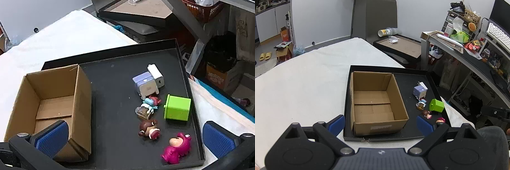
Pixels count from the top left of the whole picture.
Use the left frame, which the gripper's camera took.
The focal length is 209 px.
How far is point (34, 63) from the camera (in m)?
0.708
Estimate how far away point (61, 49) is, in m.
0.737
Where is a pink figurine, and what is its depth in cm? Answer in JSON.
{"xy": [177, 148], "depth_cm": 36.6}
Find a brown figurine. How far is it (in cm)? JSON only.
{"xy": [149, 128], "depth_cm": 41.2}
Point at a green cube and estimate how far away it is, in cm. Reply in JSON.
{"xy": [177, 108], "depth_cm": 40.8}
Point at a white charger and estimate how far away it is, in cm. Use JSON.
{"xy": [156, 74], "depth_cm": 49.4}
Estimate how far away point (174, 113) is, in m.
0.413
